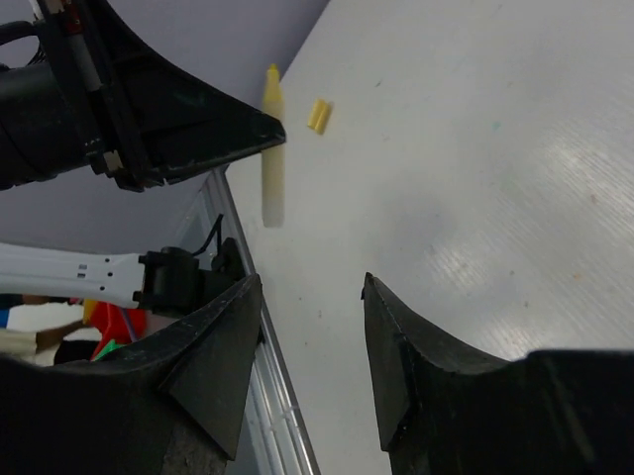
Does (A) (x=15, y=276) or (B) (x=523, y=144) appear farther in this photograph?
(A) (x=15, y=276)

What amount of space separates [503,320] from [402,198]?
6.11 inches

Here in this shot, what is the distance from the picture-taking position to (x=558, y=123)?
0.972 feet

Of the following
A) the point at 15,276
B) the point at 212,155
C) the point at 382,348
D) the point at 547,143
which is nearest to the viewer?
the point at 382,348

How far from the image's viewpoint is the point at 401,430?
0.245ft

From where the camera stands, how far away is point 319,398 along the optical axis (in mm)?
426

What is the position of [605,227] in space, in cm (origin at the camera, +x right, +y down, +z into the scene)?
(18.9, -0.6, 25.8)

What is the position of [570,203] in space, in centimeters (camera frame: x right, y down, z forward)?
(17.7, -2.3, 27.8)

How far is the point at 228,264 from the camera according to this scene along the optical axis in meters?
0.62

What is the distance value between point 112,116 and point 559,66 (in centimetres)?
32.1

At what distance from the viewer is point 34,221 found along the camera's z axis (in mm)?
720

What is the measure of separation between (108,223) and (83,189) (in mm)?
90

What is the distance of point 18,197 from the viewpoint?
26.79 inches

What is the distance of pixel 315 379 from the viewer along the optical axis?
17.17 inches

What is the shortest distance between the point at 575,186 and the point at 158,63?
0.28 meters

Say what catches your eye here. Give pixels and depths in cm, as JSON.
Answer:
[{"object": "table", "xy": [475, 148], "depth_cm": 34.6}]

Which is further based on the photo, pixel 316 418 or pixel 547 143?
pixel 316 418

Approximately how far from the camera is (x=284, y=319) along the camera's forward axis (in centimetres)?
50.2
